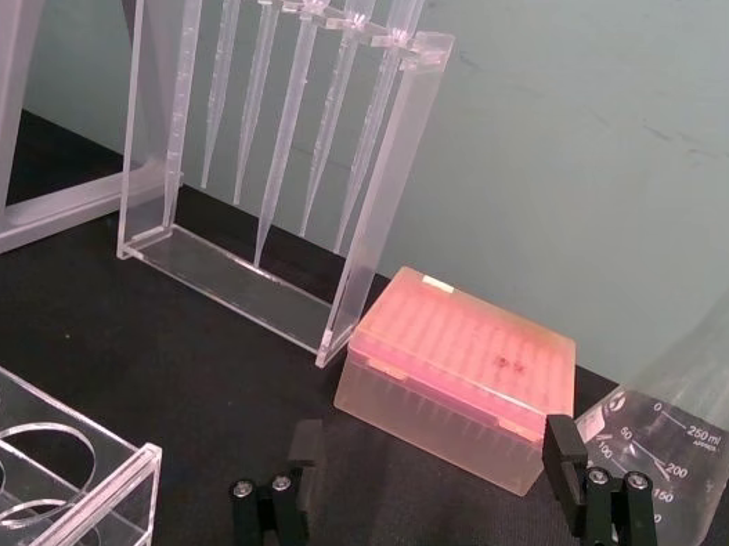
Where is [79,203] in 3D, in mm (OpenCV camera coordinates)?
(-192, -47, 375)

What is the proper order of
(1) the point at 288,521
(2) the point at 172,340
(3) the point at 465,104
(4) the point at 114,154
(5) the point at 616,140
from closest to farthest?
(1) the point at 288,521 < (2) the point at 172,340 < (4) the point at 114,154 < (5) the point at 616,140 < (3) the point at 465,104

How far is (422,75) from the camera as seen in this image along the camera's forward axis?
0.811 feet

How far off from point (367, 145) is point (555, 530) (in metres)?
0.217

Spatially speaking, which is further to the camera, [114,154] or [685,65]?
[685,65]

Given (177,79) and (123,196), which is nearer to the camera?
(177,79)

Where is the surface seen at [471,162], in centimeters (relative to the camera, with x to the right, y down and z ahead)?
(13.0, -13.5, 65.6)

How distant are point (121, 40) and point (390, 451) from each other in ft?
2.440

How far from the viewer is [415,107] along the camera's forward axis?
10.12 inches

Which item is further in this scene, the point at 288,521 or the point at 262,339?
the point at 262,339

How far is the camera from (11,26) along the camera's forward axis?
0.897 ft

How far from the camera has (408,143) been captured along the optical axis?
0.270m

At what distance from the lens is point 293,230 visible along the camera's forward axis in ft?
2.609

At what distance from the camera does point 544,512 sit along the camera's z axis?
0.275m

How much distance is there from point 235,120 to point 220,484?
2.008ft

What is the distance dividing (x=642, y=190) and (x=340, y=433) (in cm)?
48.0

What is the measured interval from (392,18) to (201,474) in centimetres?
22.3

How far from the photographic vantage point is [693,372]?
0.794 ft

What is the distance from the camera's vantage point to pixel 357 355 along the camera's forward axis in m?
0.274

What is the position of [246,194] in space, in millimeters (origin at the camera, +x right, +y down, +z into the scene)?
(-170, -115, 800)

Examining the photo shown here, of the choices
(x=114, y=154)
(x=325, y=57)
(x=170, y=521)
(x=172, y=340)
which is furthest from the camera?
(x=325, y=57)

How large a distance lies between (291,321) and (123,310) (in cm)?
9.6

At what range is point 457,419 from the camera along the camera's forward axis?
0.269 m
